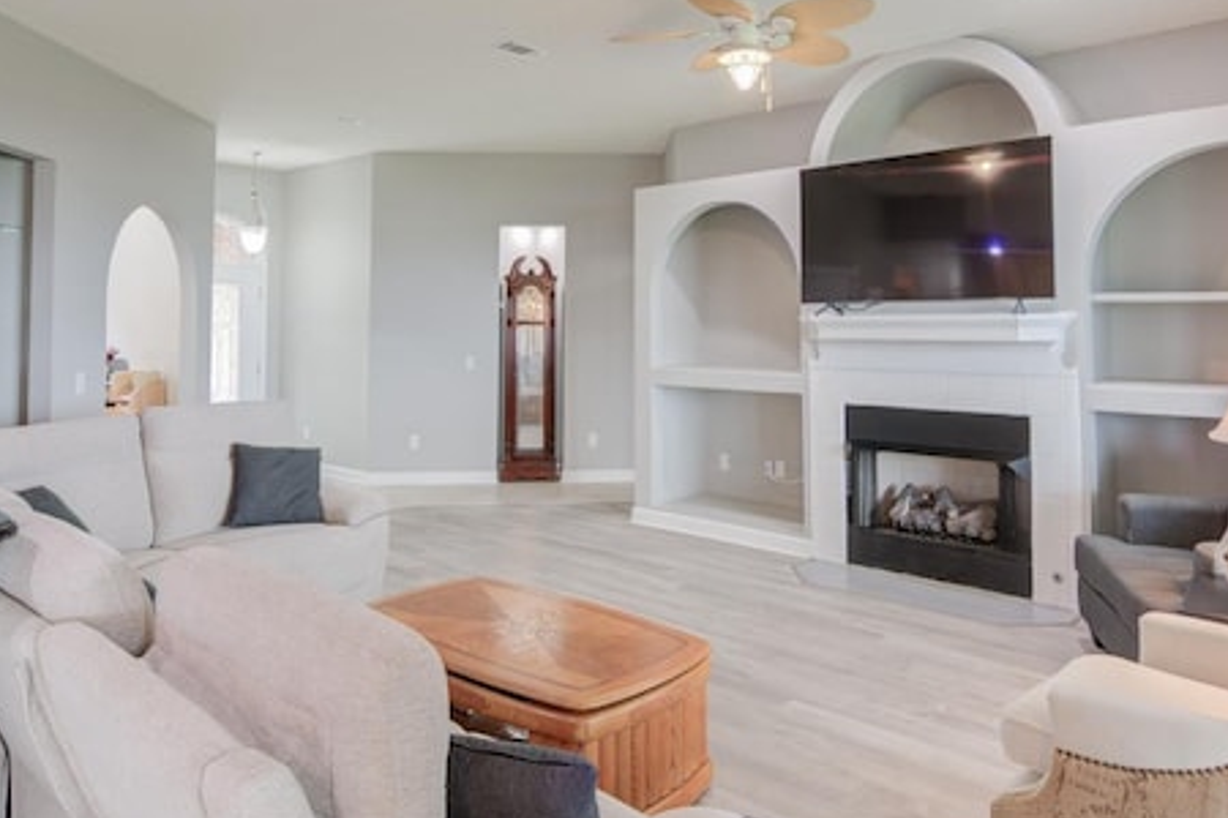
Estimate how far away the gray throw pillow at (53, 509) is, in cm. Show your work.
Edge pixels: (25, 488), (88, 531)
Real span ≈ 27.9 cm
Apparent span = √((88 − 25)² + (531 − 488)²) = 76 px
Focal length ≈ 840 px
Distance from the camera = focal length × real span / apparent span = 840 × 27.9 / 76 = 308.4 cm
